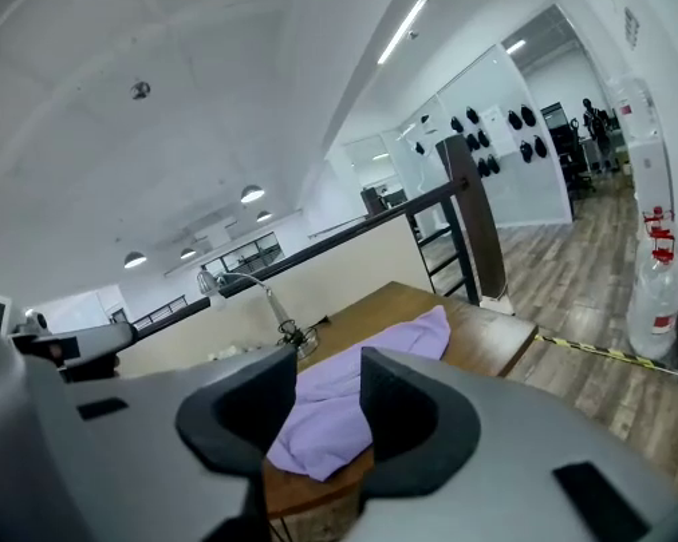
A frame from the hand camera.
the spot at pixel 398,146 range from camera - 3.56 m
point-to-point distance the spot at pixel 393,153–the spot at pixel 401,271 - 3.64 m
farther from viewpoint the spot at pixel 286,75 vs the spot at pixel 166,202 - the spot at pixel 166,202
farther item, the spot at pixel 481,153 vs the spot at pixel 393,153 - the spot at pixel 393,153
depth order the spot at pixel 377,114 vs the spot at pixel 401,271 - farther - the spot at pixel 377,114
